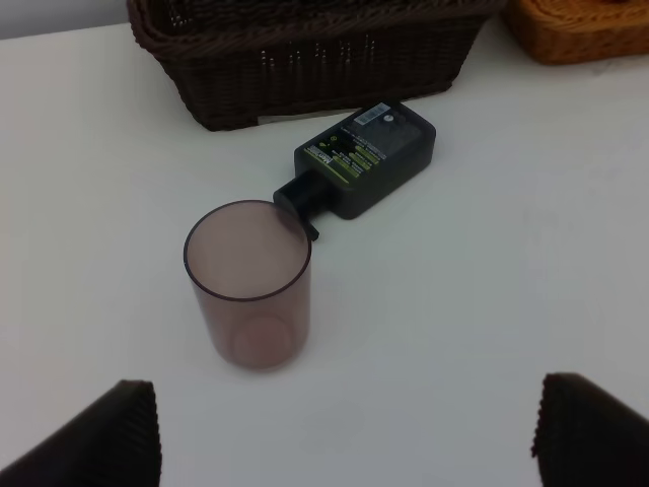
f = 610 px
Prompt: How far apart sideways are the gripper tips and the translucent mauve cup, and in what direction?
Response: 5.4cm left.

Prompt: how much to nudge the hand left or right for the dark brown basket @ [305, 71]
Response: 2.1cm left or so.

Prompt: To have my jaws aim straight at the dark brown basket, which way in my camera view: up or down?
Response: In the picture, up.

Prompt: For alignment with the dark green-black bottle, what lateral step should the arm take?
Response: It comes to 2.1cm right.

Prompt: How far is the dark brown basket beyond where the jaws currently end, along the gripper axis?
Response: About 41.0cm, forward only.

Prompt: fingertips to the translucent mauve cup, forward component along the gripper's pointing direction only?
Response: About 24.9cm along the axis.

Prompt: Going 10cm along the direction the fingers point: short of the dark green-black bottle still? Return a boolean.
Response: True

